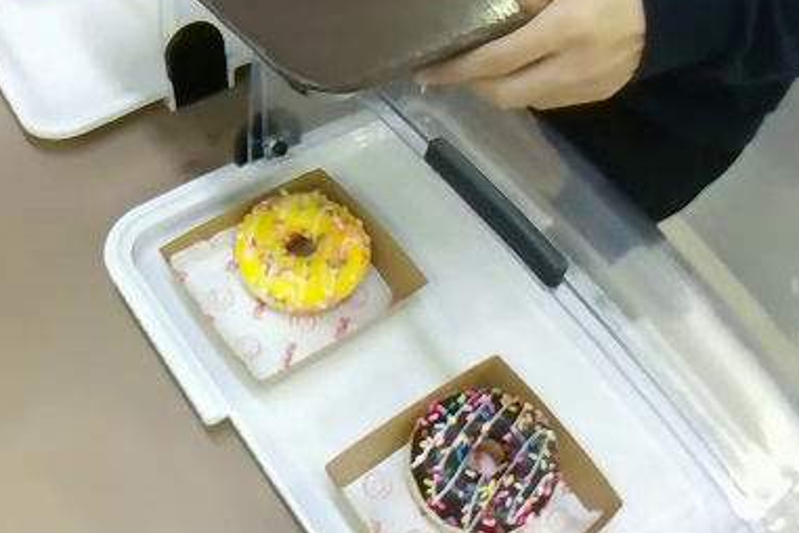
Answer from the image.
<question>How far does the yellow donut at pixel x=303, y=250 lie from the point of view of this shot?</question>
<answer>About 52.5 centimetres.</answer>
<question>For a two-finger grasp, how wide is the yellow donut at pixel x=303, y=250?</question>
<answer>Just about 9.4 centimetres.</answer>
